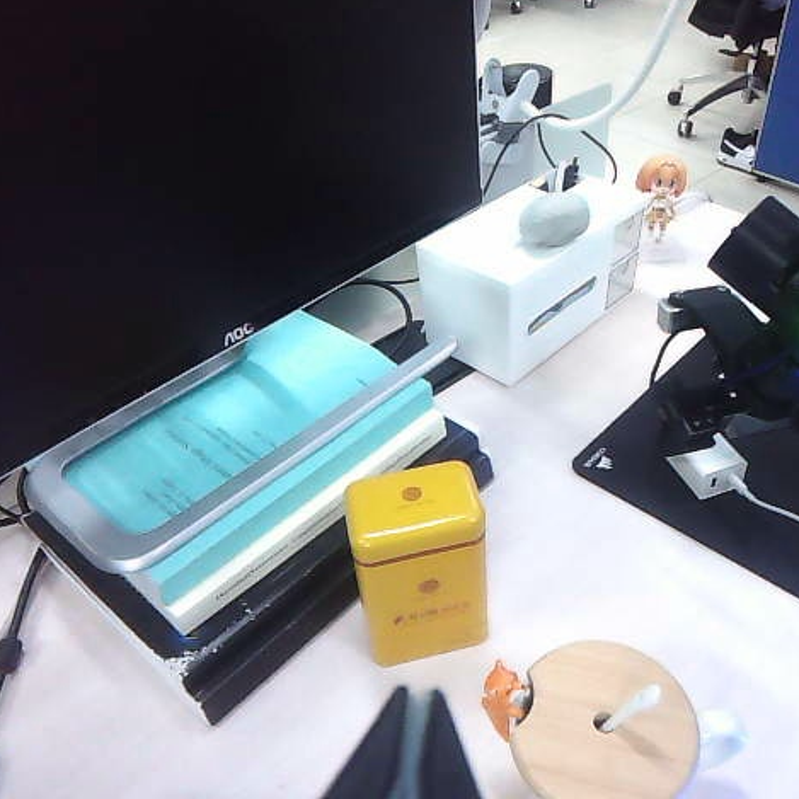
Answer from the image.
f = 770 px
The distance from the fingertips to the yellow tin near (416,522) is 15.0in.
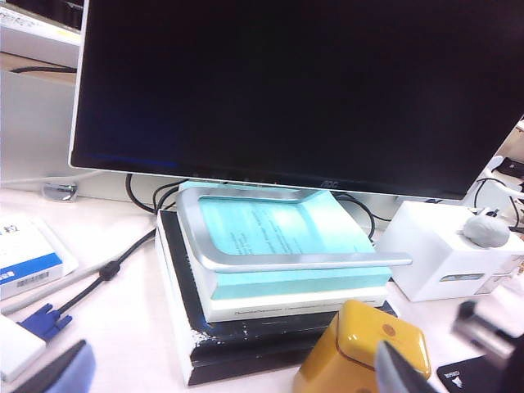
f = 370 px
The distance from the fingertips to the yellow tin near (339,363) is 10.9in.
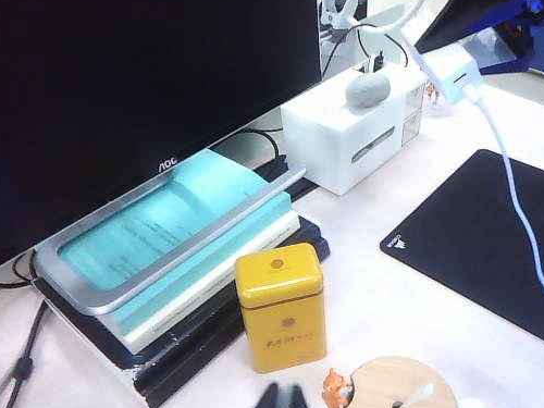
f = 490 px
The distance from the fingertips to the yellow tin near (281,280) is 15.3in.
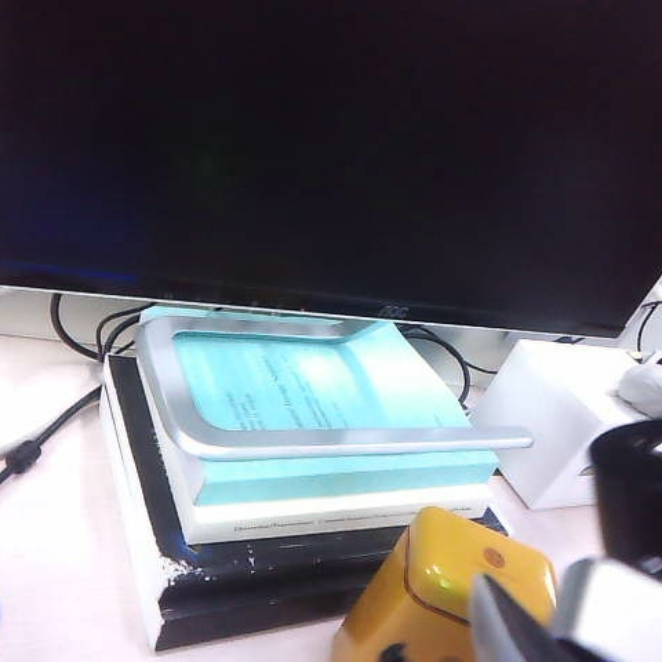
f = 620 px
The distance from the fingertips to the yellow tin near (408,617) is 10.9in.
